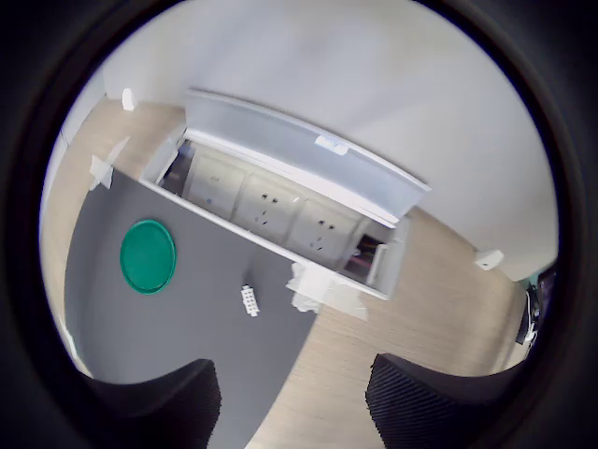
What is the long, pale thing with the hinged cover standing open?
A box with power sockets inside
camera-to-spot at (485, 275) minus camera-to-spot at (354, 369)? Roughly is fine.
About 0.06 m
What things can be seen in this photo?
A green round dish or lid, a small white ridged piece, a long open box, a dark grey mat, white tape, gripper fingers
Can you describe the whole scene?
A wide-angle view looks down on a light wood surface partly covered by a dark grey mat, with two dark gripper fingers at the bottom. A long, pale box with its cover open sits along the mat's edge near a white wall. A round green item and a small white piece lie on the mat.
